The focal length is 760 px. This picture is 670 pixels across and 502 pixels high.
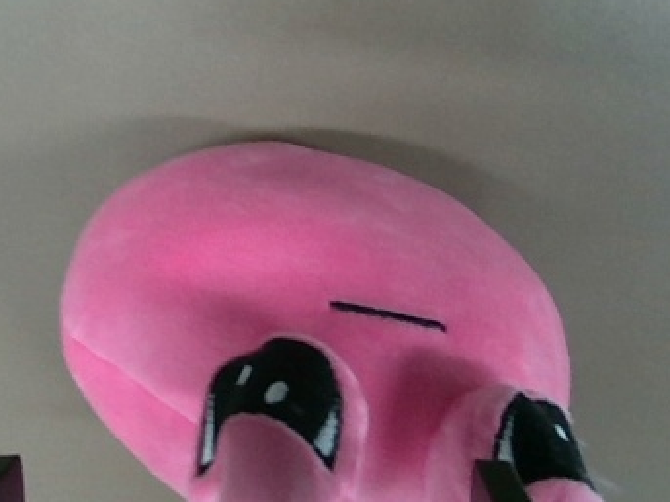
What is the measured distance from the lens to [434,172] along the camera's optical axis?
0.33 metres

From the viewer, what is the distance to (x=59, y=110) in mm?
305

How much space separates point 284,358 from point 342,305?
34 mm

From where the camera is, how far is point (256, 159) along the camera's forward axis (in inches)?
10.49

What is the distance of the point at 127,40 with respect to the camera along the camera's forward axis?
11.69 inches

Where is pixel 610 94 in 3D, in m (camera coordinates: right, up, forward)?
(0.116, 0.066, 0.323)

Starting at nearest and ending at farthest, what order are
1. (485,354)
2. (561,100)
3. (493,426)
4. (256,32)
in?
(493,426)
(485,354)
(256,32)
(561,100)

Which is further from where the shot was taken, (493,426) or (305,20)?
(305,20)

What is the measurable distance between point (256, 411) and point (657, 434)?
279 mm

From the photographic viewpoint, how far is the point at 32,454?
0.37 meters

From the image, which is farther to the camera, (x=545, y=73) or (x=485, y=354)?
(x=545, y=73)

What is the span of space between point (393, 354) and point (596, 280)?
0.17m

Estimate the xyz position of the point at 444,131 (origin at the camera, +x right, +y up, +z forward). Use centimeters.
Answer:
(4.6, 5.1, 32.3)

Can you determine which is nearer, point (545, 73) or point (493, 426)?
point (493, 426)

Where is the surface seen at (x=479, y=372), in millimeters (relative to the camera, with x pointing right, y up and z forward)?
(41, -35, 222)

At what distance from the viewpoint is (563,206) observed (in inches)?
13.42

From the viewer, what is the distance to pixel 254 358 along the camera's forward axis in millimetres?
198

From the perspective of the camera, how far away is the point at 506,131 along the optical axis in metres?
0.33

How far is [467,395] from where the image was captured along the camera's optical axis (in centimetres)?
21.1

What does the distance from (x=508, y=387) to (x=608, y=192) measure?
16.5 cm

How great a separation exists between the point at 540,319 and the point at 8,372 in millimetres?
244

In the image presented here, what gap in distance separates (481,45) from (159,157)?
142 millimetres

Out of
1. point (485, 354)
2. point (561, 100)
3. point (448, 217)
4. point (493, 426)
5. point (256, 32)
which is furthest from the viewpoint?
point (561, 100)
